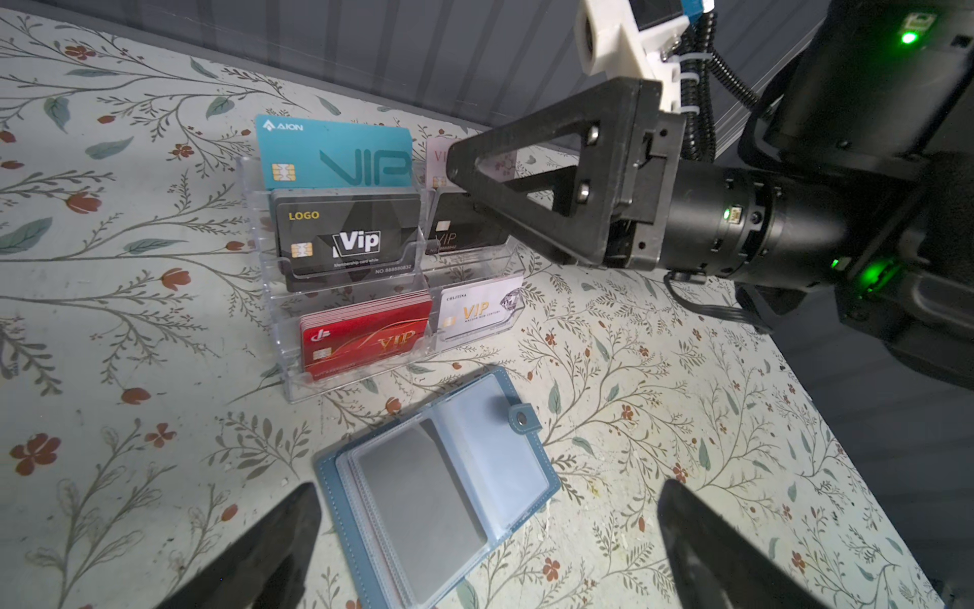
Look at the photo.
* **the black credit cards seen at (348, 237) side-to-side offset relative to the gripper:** left: 85 millimeters
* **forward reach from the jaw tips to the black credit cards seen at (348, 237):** 149 millimeters
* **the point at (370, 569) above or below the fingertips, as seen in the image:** below
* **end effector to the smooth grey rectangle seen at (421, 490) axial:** 88 millimeters
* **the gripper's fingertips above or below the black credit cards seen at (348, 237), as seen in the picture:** below
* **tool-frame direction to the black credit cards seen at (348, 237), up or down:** up
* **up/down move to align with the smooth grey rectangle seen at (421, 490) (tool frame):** down: 113 millimeters
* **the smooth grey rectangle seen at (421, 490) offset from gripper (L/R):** left: 41 millimeters
